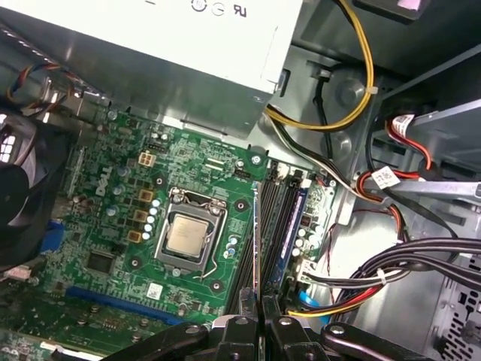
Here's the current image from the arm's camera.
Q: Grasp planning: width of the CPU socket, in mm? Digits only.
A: 49
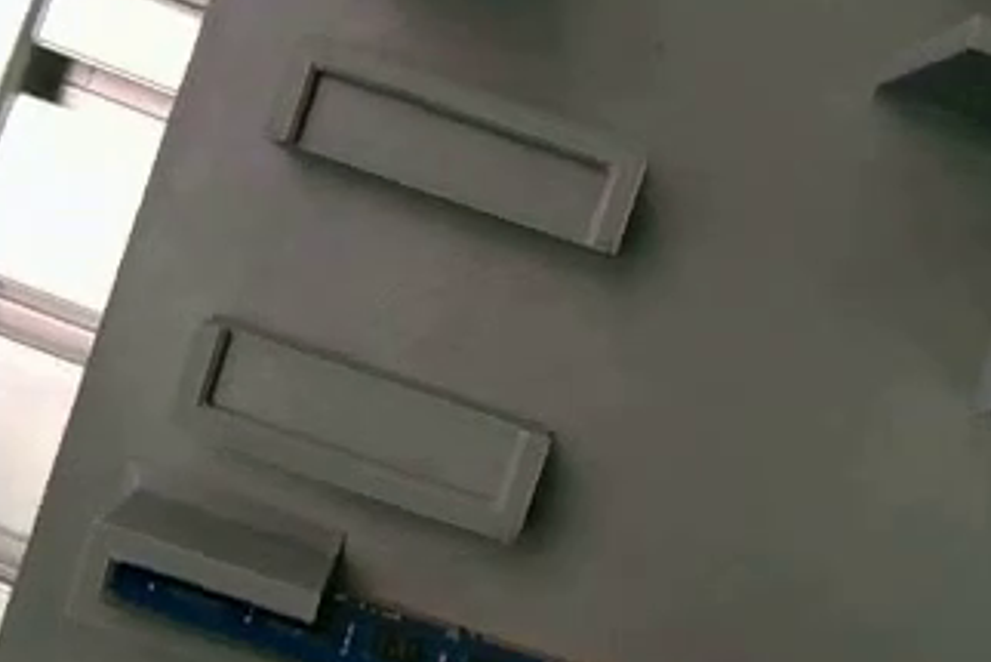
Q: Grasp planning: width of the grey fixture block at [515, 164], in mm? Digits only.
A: 18
